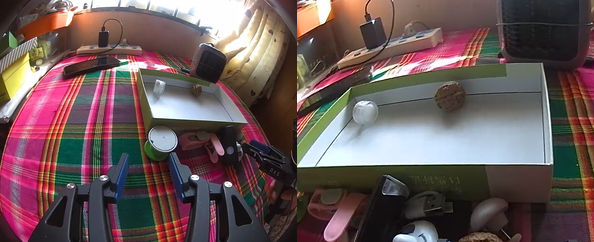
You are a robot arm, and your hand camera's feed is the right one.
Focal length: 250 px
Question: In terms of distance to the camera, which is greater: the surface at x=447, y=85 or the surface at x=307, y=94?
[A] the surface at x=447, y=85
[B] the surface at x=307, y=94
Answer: [B] the surface at x=307, y=94

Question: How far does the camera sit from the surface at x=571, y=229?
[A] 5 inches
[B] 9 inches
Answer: [A] 5 inches

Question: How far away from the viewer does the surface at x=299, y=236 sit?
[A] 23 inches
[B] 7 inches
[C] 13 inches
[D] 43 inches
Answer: [B] 7 inches

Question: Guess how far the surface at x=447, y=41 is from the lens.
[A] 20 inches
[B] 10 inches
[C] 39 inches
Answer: [A] 20 inches

